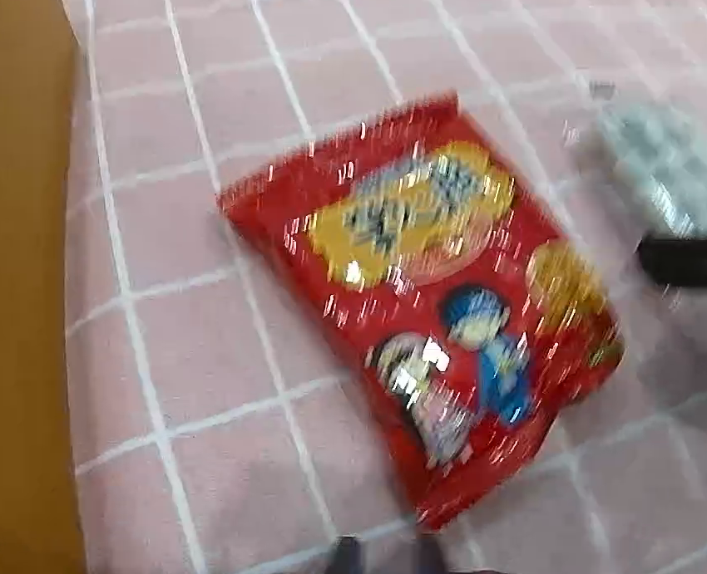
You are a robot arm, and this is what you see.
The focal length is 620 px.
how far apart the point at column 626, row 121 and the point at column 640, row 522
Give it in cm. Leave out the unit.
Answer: 14
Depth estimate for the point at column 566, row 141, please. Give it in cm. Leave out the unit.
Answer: 22
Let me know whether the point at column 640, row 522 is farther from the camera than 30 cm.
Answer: No.
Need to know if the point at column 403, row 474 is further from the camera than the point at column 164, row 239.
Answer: No.
